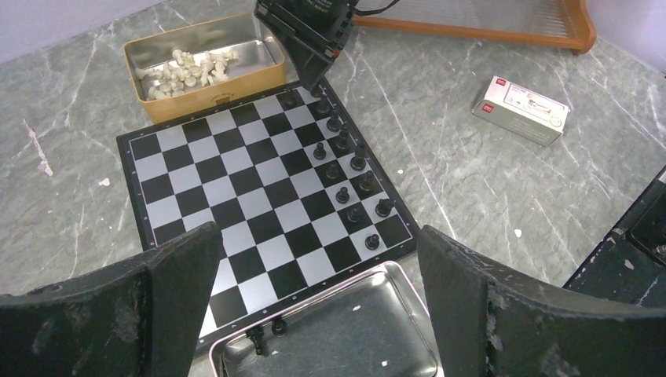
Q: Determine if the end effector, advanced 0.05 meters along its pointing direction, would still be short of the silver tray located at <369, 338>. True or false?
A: false
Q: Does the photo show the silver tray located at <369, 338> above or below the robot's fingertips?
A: The silver tray located at <369, 338> appears below the robot's fingertips in the photo.
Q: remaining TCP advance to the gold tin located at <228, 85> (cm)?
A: It's 29.5 centimeters.
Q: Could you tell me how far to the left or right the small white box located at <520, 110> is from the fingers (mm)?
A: 256 millimeters right, approximately.
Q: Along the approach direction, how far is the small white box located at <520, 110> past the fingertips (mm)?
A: Around 292 millimeters forward.
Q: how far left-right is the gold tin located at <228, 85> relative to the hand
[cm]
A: For the gold tin located at <228, 85>: 13.0 centimeters left.
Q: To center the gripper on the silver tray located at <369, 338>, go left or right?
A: My answer: right.
